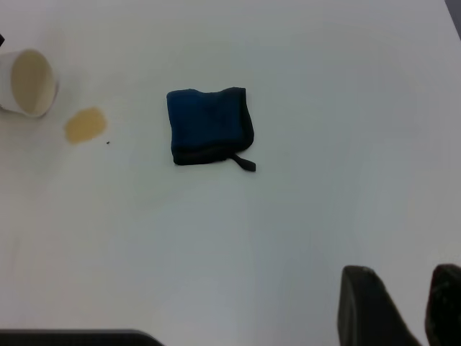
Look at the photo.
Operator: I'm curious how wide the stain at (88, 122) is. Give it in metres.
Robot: 0.056
